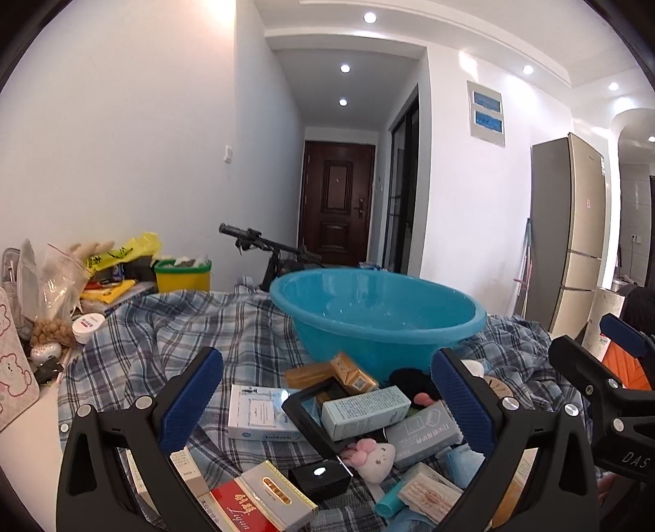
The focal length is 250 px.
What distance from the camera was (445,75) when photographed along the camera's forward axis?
4.084 feet

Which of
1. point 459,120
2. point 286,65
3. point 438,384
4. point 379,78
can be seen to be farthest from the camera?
point 379,78

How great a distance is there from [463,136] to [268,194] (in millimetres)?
1757

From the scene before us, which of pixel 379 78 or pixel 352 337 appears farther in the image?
pixel 379 78

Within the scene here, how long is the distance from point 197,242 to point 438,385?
1231 mm

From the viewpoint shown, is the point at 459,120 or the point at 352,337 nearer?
the point at 352,337

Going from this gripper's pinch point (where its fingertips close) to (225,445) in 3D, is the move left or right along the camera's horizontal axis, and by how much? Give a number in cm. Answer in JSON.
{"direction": "left", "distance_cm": 9.1}

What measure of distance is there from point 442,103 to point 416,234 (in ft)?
3.338

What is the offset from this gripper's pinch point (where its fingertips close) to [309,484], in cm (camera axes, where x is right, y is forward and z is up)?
(-1.2, 0.3, -11.3)

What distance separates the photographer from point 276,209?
2650 mm

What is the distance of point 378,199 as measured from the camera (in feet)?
12.036

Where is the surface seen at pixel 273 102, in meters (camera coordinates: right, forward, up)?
(-0.487, 1.858, 1.589)

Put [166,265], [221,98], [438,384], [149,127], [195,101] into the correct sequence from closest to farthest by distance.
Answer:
1. [438,384]
2. [166,265]
3. [149,127]
4. [195,101]
5. [221,98]

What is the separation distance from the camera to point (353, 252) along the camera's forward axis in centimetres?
431.7

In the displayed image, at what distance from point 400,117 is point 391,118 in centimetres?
44.7

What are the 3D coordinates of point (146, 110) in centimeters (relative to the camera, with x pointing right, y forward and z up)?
(-60.4, 53.7, 55.6)

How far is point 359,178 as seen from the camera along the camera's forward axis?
157.27 inches

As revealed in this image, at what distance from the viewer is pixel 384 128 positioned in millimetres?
3233

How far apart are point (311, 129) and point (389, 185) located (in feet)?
6.078

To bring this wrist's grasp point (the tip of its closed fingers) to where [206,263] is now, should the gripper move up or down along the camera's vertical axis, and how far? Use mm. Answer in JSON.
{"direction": "up", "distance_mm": 65}

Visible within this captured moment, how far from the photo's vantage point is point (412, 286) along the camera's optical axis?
1.673 feet

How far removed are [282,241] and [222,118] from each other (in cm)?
207.6

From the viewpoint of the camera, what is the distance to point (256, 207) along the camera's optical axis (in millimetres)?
1928

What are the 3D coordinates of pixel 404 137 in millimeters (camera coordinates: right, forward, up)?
(867, 2428, 1570)

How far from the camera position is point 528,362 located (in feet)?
0.954

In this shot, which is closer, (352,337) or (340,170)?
(352,337)

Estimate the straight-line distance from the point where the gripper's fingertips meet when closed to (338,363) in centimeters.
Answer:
13.6
